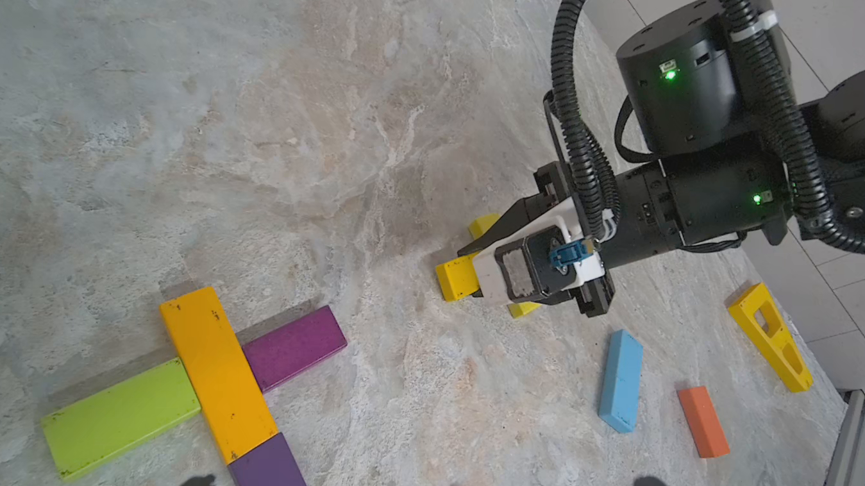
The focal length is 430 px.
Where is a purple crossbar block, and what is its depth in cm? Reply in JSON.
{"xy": [299, 344], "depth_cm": 26.0}
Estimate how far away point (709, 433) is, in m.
0.41
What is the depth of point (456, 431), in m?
0.30
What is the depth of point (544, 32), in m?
0.60
